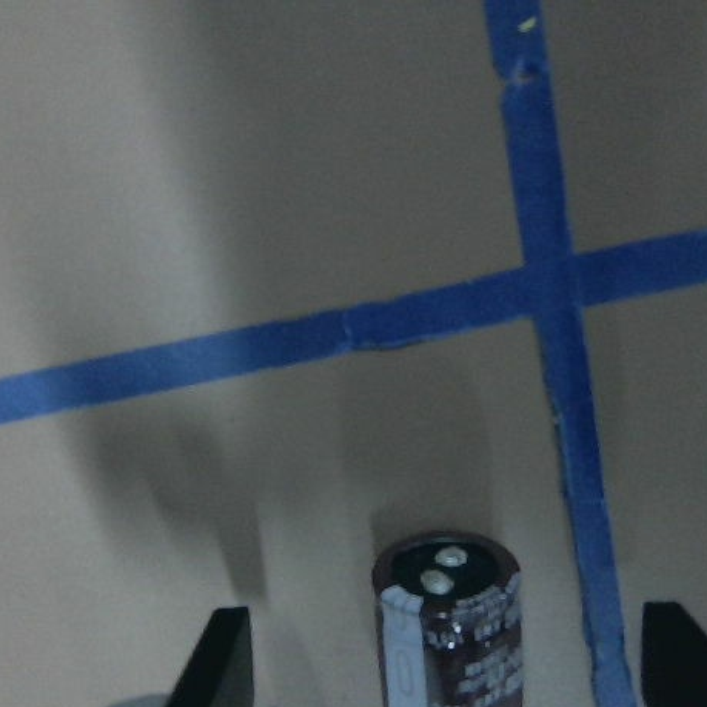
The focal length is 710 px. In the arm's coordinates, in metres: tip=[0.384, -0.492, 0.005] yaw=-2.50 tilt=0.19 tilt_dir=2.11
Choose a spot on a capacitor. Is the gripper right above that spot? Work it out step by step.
Capacitor: pixel (445, 584)
Spot straight below the gripper: (441, 627)
Gap right in the picture ≈ 0.000 m
Gap up in the picture ≈ 0.015 m
Picture right, in the arm's axes = (cos(yaw), sin(yaw)) = (cos(-2.50), sin(-2.50)) = (-0.801, -0.598)
Picture up, in the arm's axes = (-sin(yaw), cos(yaw)) = (0.598, -0.801)
Move = gap right * picture right + gap up * picture up = 0.000 * (-0.801, -0.598) + 0.015 * (0.598, -0.801) = (0.009, -0.012) m
Target = tip + move = (0.384, -0.492) + (0.009, -0.012) = (0.393, -0.504) m
Length of the move = sqrt(0.009^2 + (-0.012)^2) = 0.015 m
Lined up (within 0.02 m)? 0.015 < 0.02, so yes
